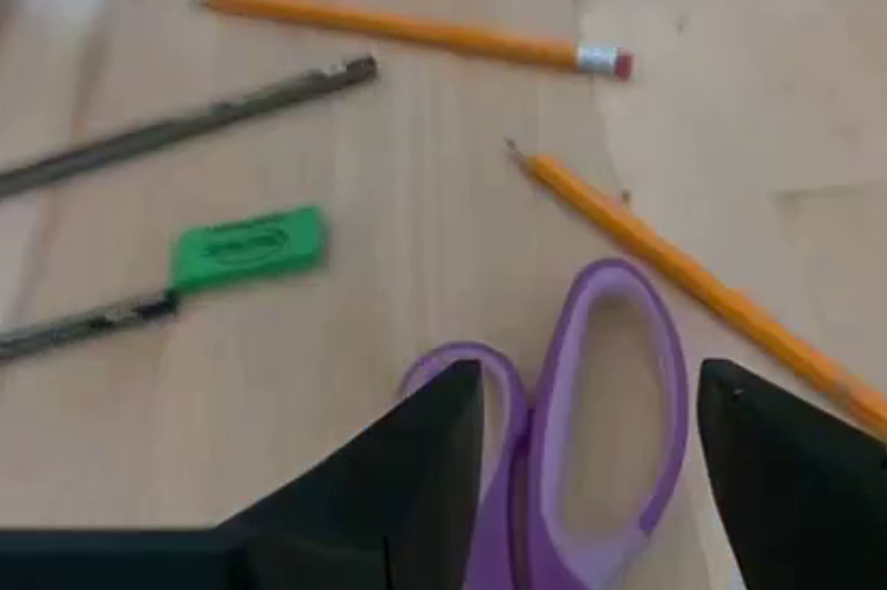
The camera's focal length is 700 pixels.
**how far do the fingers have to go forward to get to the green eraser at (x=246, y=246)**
10.9 centimetres

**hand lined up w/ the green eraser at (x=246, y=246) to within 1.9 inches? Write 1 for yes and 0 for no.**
0

